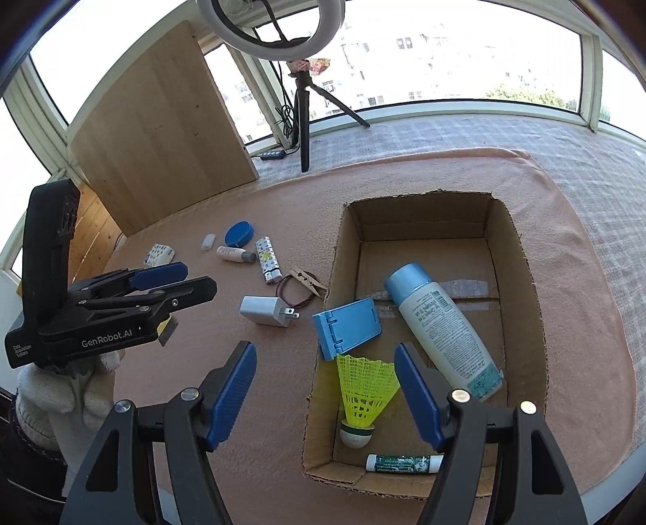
Depth ordering question: the spot at (x=416, y=381) in front of the white charger @ (x=265, y=311) relative to the camera? (Y/N)
Y
How far is the cardboard box @ (x=521, y=259) located from the white charger @ (x=265, y=311) (m)?
0.253
In this picture, how far from the camera is the yellow shuttlecock @ (x=363, y=388) (m)?
0.172
I want to know how far the blue-capped bottle @ (x=444, y=335) is from the camera. Give it in m.
0.184
Range to the green tube @ (x=404, y=463) (m)?
0.151
Give the 3D distance separating the spot at (x=416, y=381) and the yellow shuttlecock @ (x=363, y=388). Give it in m.
0.100
Please compute the straight-line distance between the green tube @ (x=404, y=463) and the blue phone stand @ (x=347, y=327). Give it in m.
0.126
Estimate depth: the blue phone stand @ (x=347, y=327). Give it in m.
0.204
